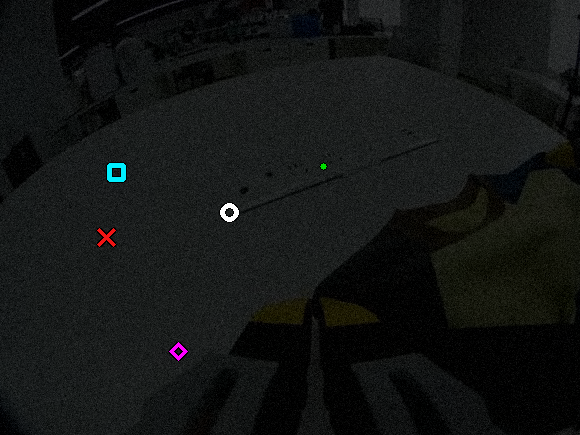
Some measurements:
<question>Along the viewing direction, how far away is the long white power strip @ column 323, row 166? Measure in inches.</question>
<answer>10.1 inches</answer>
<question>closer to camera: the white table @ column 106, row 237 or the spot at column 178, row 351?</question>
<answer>the spot at column 178, row 351</answer>
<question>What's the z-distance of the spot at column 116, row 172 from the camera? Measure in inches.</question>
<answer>12.8 inches</answer>
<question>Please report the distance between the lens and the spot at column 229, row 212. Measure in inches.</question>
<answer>8.8 inches</answer>
